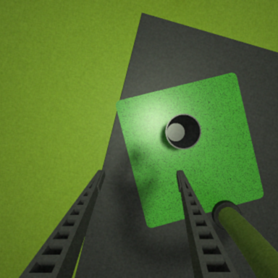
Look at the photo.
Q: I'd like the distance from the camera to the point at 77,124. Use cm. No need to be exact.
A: About 138 cm
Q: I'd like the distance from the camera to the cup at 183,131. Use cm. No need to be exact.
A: About 48 cm
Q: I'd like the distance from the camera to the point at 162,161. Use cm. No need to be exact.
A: About 49 cm
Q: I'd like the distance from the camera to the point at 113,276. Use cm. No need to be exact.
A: About 51 cm
